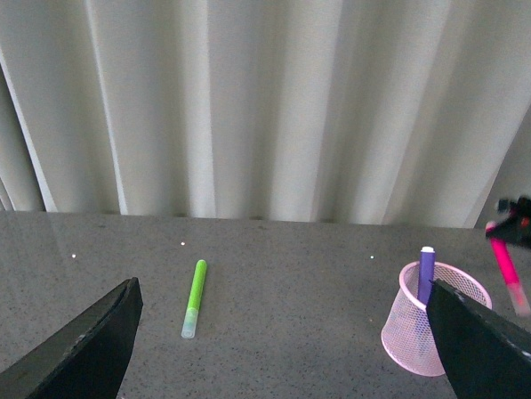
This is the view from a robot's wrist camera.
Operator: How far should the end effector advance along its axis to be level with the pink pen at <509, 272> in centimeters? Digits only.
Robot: 22.4
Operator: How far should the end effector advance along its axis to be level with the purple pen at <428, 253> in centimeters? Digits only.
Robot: 24.8
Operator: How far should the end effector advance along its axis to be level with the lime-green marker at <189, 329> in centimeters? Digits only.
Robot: 23.0
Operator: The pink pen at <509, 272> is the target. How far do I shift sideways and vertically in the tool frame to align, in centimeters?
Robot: 27.5 to the right and 17.2 down
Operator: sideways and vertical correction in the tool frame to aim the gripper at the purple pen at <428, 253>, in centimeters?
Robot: 19.4 to the right and 16.4 down
